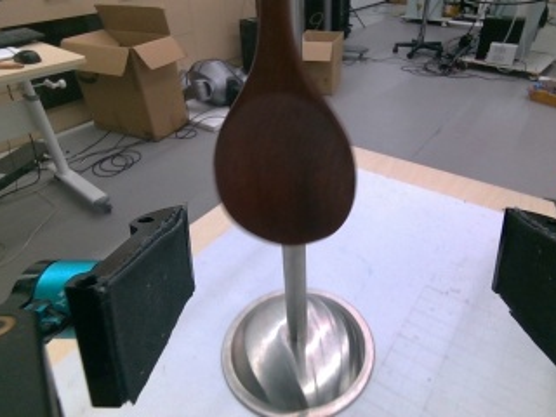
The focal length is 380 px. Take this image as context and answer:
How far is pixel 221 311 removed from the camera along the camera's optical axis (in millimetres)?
415

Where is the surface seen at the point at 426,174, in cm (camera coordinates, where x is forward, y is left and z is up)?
(64.4, -26.1, 5.9)

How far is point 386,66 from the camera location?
3.306 metres

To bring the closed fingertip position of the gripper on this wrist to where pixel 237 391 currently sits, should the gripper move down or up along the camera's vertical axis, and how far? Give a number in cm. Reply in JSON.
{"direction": "down", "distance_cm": 15.5}

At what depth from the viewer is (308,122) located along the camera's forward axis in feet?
0.570

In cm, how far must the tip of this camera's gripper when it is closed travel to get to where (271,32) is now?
9.5

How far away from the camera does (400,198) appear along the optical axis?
1.863 feet

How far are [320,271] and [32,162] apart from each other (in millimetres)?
2037

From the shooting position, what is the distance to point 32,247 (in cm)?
152.0

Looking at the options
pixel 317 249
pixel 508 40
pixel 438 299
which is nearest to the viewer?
pixel 438 299

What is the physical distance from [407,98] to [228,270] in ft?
8.429

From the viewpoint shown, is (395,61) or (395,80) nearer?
(395,80)

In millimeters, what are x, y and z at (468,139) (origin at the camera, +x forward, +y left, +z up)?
(2106, -1106, 399)

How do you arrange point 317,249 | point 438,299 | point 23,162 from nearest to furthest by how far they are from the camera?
point 438,299 < point 317,249 < point 23,162

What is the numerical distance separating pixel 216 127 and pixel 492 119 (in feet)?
5.744

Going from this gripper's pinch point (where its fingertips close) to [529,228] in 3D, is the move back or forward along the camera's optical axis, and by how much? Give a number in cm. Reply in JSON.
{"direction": "back", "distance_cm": 2.8}

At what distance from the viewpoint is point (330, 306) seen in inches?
15.86

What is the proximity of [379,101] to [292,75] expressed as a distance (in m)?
2.659

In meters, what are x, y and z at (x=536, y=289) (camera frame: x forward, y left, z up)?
(0.081, -0.059, -0.018)

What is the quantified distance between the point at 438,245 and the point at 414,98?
246.8 cm

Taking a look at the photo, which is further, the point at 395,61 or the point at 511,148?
the point at 395,61

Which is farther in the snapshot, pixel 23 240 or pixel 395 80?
pixel 395 80

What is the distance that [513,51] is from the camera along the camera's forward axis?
2935mm

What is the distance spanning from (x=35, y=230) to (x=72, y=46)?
1018mm

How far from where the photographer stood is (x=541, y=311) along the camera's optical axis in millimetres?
79

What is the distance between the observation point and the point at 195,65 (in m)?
2.481

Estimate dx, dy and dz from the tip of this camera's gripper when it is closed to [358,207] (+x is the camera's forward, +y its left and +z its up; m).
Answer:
(0.441, -0.103, 0.009)
